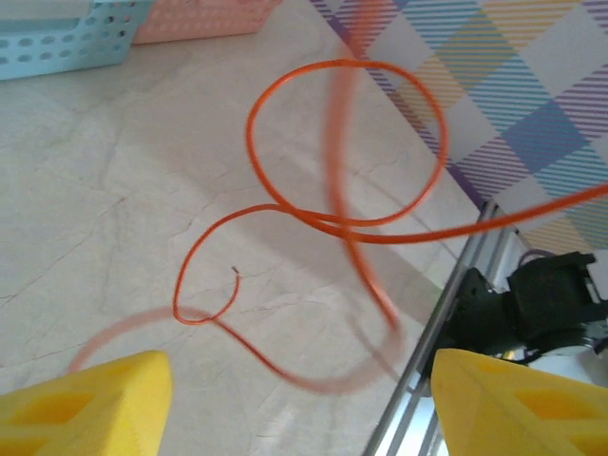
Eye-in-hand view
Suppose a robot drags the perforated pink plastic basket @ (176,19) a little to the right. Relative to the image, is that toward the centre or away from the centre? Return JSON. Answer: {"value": "toward the centre"}
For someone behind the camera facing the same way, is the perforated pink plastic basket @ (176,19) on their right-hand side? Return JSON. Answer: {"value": "no"}
